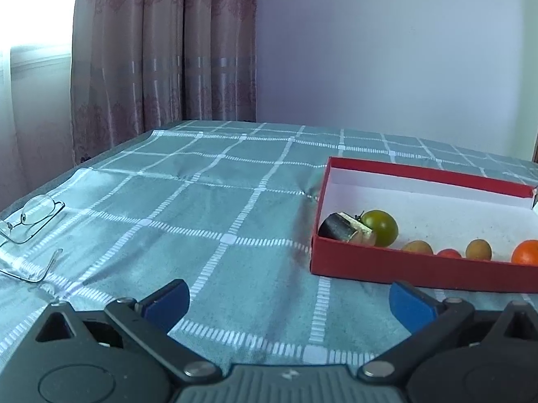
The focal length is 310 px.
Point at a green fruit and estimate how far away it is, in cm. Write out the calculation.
Location: (383, 225)
Opposite edges: (371, 210), (392, 243)
Size in pixels = sqrt((392 - 371)^2 + (243 - 210)^2) = 39 px
Actual size ≈ 3.3 cm
Depth = focal length * actual size / size in pixels = 310 * 3.3 / 39 = 26.2 cm
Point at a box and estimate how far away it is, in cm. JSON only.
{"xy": [444, 208], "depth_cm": 32.7}
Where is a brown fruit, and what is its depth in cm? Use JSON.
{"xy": [478, 249], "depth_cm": 22.0}
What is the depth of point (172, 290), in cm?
11.6
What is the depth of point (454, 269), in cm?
19.7
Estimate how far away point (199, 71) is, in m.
0.949
